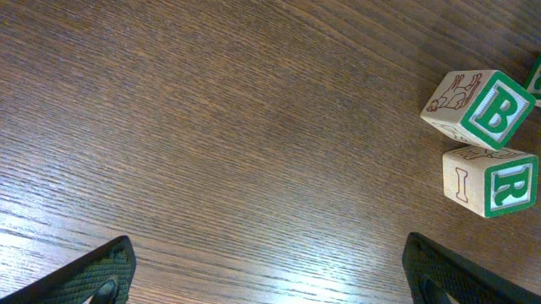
the block seen at column 479, row 105 lateral displacement: Right: 10.0 centimeters
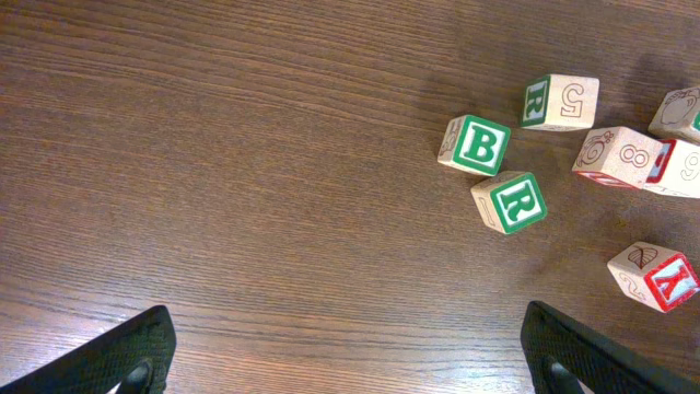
the block seen at column 652, row 271 lateral displacement: Right: 19.4 centimeters
